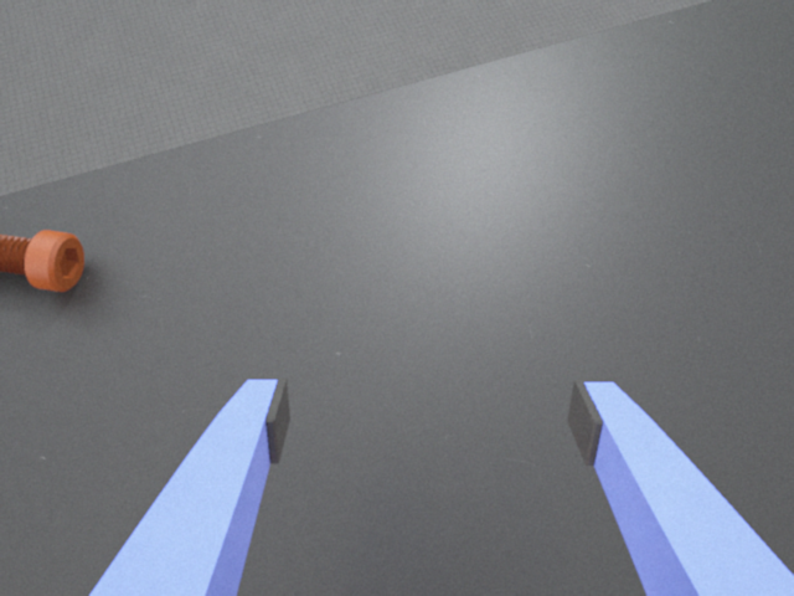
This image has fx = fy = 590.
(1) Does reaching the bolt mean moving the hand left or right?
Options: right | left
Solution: left
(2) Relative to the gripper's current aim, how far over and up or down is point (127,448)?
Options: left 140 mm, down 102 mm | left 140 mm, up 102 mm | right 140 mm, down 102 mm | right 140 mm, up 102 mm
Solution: left 140 mm, down 102 mm
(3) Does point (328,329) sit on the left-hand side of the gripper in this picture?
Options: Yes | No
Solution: Yes
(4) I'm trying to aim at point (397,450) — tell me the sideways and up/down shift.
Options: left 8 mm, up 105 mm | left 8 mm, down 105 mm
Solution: left 8 mm, down 105 mm
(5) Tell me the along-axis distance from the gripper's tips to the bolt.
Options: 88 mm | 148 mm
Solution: 148 mm
